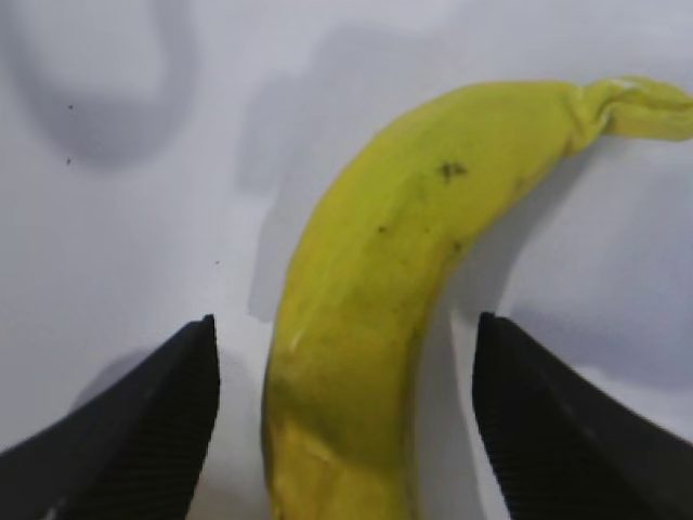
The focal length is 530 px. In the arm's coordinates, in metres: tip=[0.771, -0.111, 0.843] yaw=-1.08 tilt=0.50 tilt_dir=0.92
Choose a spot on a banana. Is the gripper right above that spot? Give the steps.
Banana: at (407, 208)
Going straight down, the gripper lands at: (344, 351)
Error right in the image: about 0.016 m
Error up in the image: about 0.031 m
Image right, in the arm's axes = (cos(yaw), sin(yaw)) = (cos(-1.08), sin(-1.08)) = (0.471, -0.882)
Image up, in the arm's axes = (-sin(yaw), cos(yaw)) = (0.882, 0.471)
Move = error right * image right + error up * image up = 0.016 * (0.471, -0.882) + 0.031 * (0.882, 0.471) = (0.035, 0.000) m
Goal = tip + move = (0.771, -0.111) + (0.035, 0.000) = (0.806, -0.111) m
Length of the move = sqrt(0.035^2 + 0.000^2) = 0.035 m
Lined up (within 0.02 m)? 0.035 >= 0.02, so no
